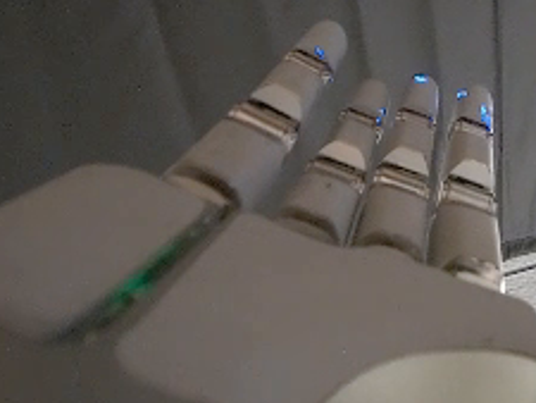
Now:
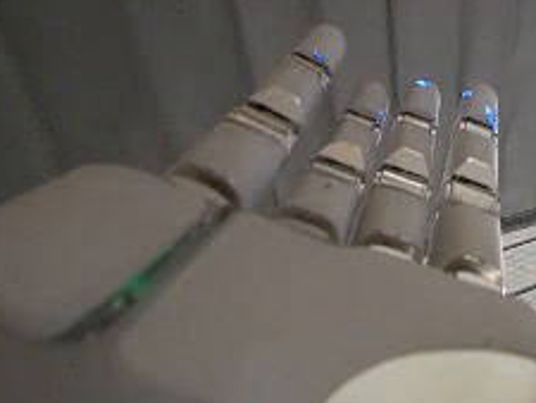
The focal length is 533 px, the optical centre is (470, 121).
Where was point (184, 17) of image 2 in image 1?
[313, 25]
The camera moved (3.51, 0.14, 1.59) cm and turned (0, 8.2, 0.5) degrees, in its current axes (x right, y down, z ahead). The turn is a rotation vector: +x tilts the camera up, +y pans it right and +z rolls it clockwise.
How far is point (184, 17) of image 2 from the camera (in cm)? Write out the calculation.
In image 1: (313, 25)
Lens distortion: small, but non-square pixels can throw off triangulation
Depth ≈ 54.7 cm
